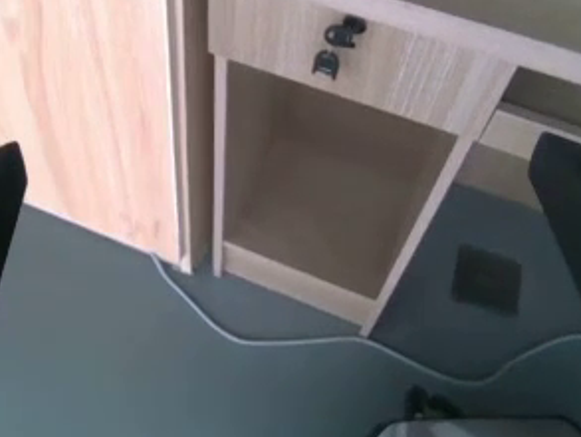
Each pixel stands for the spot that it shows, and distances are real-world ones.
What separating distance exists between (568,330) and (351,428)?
41.8cm

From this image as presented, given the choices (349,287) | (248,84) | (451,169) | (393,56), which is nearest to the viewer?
(393,56)

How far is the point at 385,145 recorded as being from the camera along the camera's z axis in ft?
3.919

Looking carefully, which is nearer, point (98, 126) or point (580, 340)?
point (98, 126)

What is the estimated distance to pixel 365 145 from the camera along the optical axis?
1.189 m

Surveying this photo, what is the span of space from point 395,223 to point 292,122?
262 mm

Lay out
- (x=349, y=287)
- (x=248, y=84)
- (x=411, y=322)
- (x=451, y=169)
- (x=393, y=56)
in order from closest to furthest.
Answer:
(x=393, y=56) → (x=451, y=169) → (x=248, y=84) → (x=349, y=287) → (x=411, y=322)

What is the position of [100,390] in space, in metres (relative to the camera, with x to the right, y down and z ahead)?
(-0.305, 0.275, 1.028)

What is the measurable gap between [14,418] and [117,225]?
338 millimetres

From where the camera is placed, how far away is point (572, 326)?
1185mm

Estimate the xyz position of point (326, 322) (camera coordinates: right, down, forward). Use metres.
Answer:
(0.058, 0.178, 1.138)

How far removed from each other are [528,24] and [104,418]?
81.7cm

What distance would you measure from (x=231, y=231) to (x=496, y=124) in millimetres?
519

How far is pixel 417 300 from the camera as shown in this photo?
3.872 feet

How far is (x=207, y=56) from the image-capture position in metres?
0.726

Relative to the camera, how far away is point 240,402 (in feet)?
3.445

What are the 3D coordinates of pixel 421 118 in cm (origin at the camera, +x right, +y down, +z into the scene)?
(12.6, -9.8, 65.4)

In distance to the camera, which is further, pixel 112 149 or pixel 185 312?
pixel 185 312

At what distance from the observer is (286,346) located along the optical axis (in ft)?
3.635

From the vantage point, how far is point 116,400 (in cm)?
102.4

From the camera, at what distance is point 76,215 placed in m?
1.047

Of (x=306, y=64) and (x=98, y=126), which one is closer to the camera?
(x=306, y=64)

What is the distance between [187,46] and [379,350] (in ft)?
2.143
